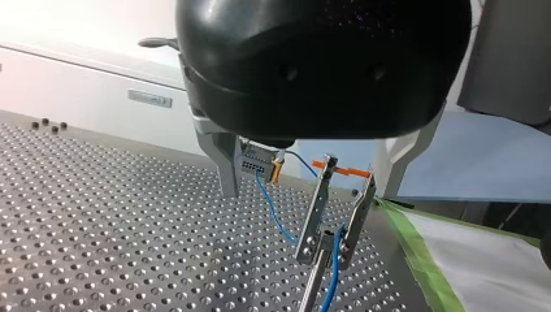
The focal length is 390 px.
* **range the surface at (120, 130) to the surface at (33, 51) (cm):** 28.7
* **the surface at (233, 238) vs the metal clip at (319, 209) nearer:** metal clip at (319, 209)
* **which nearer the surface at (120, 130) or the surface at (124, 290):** surface at (124, 290)
